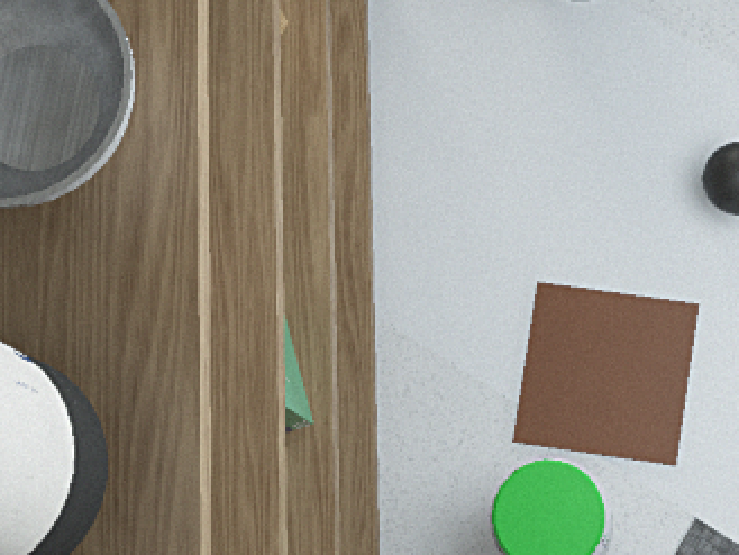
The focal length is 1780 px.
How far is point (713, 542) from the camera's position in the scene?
1.871m

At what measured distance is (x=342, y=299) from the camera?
110.4cm

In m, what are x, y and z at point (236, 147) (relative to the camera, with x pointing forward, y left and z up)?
(0.834, 0.061, 0.060)

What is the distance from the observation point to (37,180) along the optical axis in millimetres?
684

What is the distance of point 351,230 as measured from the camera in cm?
111.2

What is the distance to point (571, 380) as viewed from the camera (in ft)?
3.558

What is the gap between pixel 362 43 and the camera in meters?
1.135

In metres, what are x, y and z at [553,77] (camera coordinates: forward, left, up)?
(1.128, -0.116, 0.126)

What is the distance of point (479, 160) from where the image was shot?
3.690ft

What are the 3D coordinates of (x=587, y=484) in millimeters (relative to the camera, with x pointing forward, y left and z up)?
(979, -121, -115)

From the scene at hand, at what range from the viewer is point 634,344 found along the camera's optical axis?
1083 mm

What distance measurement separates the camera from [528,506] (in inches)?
38.63
